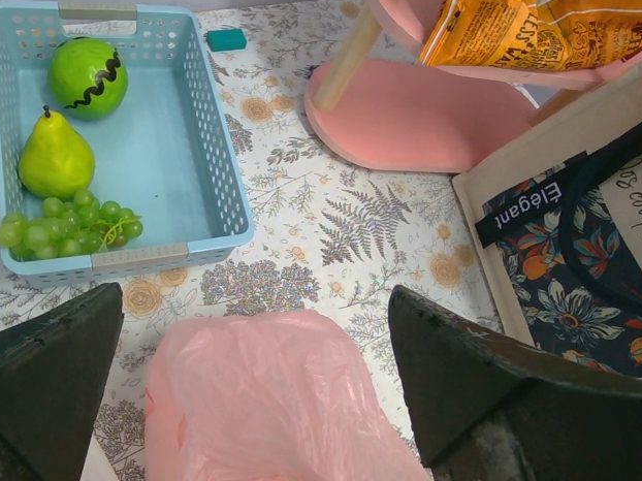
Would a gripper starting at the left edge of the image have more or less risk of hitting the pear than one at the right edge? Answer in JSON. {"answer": "more"}
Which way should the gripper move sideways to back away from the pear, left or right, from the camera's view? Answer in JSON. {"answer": "right"}
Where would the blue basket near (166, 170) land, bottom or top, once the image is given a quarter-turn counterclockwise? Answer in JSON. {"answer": "bottom"}
